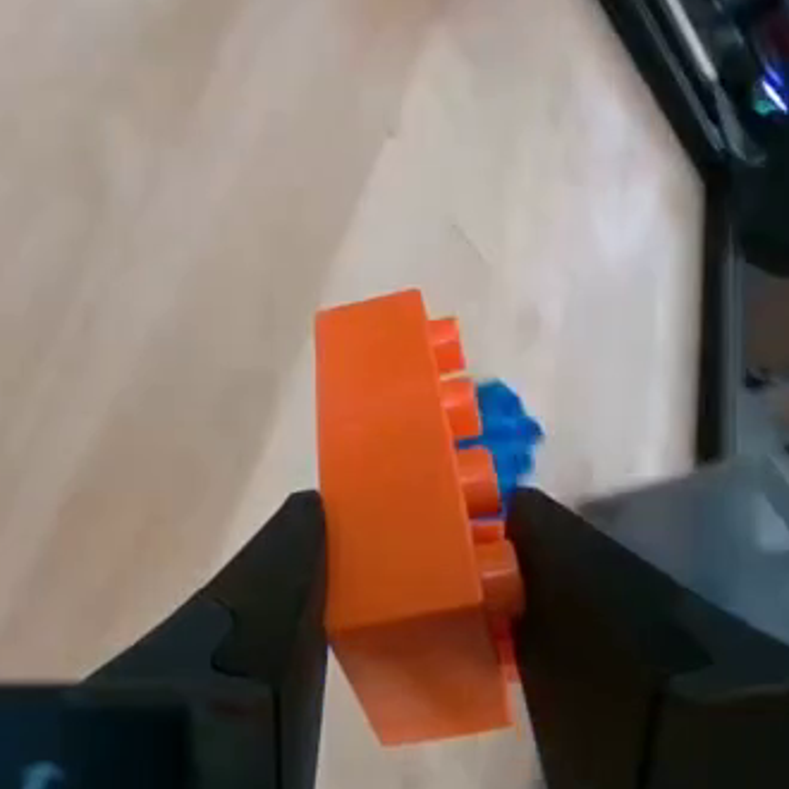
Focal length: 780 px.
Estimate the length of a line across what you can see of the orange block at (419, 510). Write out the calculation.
Physical size ≈ 6.8 cm
Endpoints: (408, 290), (431, 739)
Size in pixels = sqrt((431 - 408)^2 + (739 - 290)^2) = 450 px
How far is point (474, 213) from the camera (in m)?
0.355
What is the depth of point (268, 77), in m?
0.272
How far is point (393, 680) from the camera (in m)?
0.098
